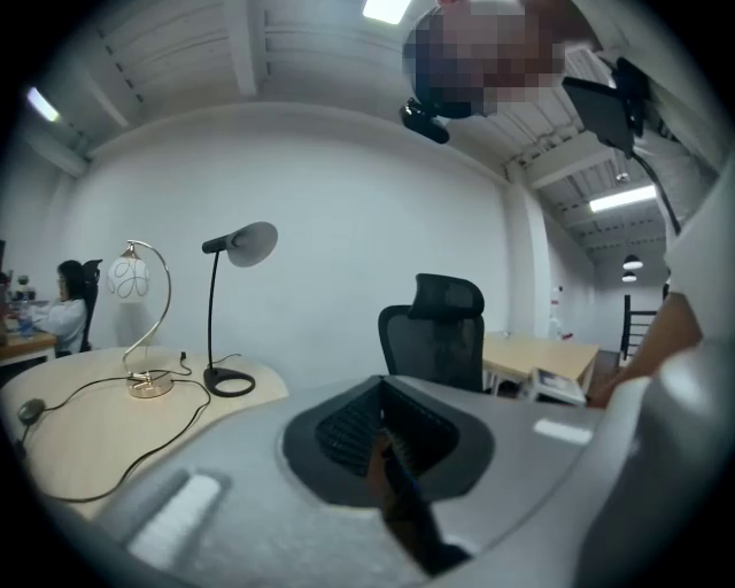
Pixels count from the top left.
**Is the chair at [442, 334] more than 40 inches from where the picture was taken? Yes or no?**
No

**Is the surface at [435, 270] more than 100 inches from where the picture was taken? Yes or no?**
No

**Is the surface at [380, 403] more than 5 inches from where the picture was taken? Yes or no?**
No

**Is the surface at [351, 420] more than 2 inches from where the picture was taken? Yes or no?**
Yes

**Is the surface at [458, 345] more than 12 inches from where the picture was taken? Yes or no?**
Yes

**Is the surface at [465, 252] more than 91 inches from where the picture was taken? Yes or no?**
No

